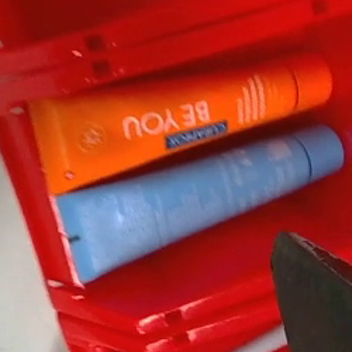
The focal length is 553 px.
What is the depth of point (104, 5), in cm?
27.5
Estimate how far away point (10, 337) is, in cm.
32.0
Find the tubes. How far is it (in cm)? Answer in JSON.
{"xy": [123, 250], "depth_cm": 26.5}
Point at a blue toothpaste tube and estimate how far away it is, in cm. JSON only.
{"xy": [193, 197], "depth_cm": 26.7}
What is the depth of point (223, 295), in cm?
24.3
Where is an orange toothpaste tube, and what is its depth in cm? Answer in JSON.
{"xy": [172, 124], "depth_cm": 25.5}
